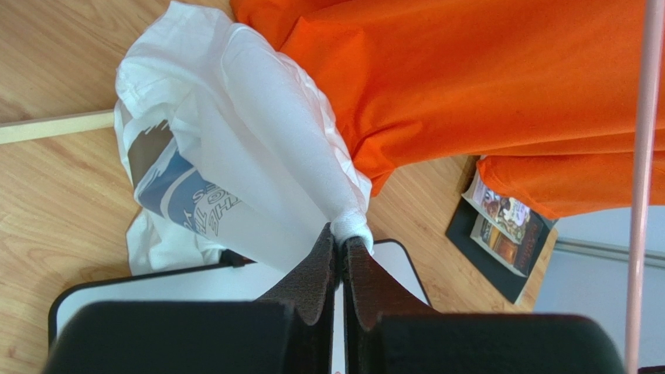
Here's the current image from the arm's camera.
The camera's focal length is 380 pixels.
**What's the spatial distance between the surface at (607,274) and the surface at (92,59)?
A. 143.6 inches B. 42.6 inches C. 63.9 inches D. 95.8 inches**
B

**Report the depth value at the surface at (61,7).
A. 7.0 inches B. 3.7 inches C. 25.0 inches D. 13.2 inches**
D

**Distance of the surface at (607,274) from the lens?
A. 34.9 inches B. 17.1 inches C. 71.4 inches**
A

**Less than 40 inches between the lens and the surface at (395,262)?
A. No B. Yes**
B

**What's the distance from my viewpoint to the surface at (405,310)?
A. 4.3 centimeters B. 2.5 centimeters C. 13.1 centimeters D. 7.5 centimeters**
D

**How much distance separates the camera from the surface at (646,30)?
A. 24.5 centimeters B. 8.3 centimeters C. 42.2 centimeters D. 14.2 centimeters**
A

